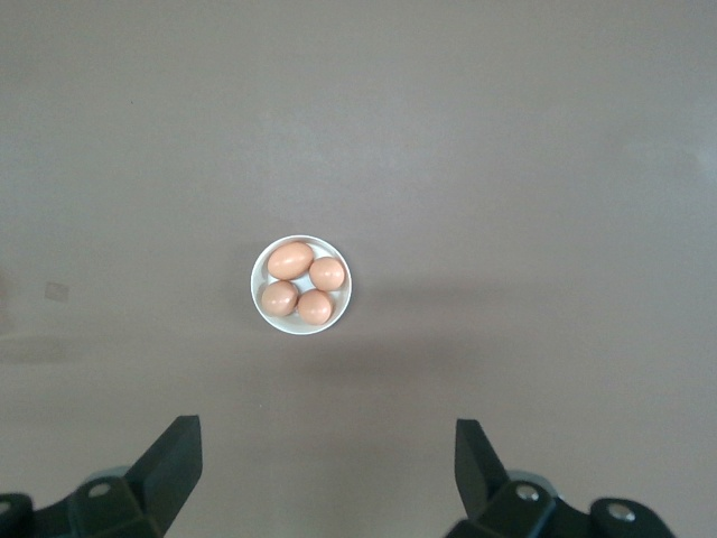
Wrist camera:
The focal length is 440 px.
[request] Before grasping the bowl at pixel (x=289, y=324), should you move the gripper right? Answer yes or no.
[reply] No
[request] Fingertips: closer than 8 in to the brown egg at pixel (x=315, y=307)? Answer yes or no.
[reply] No
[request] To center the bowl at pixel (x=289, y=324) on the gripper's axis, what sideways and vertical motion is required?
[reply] 7.2 cm left, 4.7 cm down
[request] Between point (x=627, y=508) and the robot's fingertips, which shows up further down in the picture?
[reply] Point (x=627, y=508)
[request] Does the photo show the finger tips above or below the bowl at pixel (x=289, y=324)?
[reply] Below
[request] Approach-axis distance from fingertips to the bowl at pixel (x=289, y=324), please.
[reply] 35.8 cm
